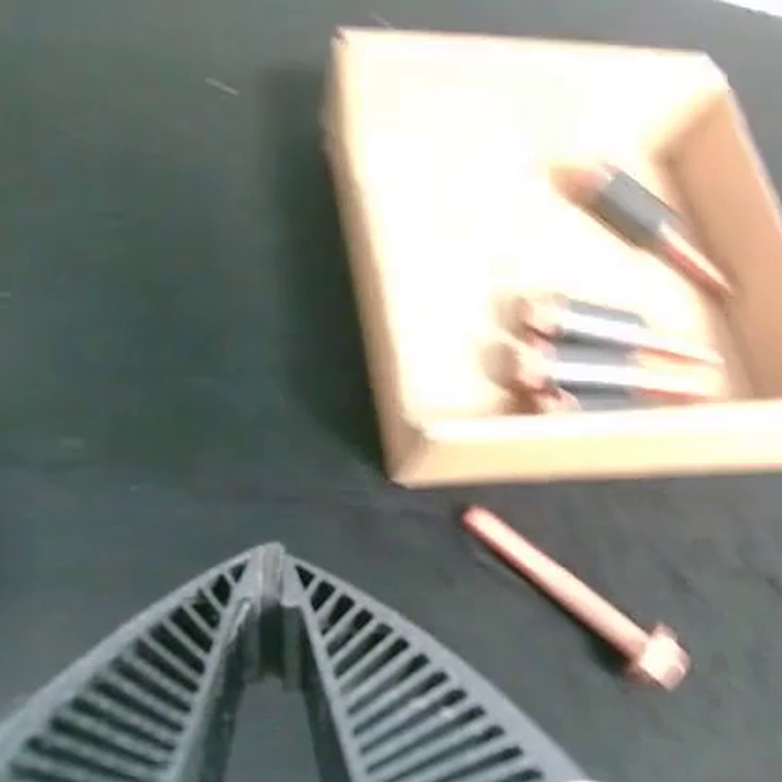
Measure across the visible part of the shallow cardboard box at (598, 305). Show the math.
Real span ≈ 15.4 cm
Endpoints: (586, 44), (606, 476)
Span in pixels = √((606 − 586)² + (476 − 44)²) = 432 px
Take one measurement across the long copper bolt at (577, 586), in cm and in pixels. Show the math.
Real span ≈ 7.3 cm
Endpoints: (492, 512), (682, 679)
Span in pixels = √((682 − 492)² + (679 − 512)²) = 253 px
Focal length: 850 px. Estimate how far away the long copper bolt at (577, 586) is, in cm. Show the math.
Depth = focal length × real span ÷ span in pixels = 850 × 7.3 ÷ 253 = 24.5 cm
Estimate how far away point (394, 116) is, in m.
0.32
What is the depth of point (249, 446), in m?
0.26
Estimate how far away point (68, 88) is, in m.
0.30
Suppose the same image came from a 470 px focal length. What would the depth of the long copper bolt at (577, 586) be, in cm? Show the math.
Depth = focal length × real span ÷ span in pixels = 470 × 7.3 ÷ 253 = 13.6 cm
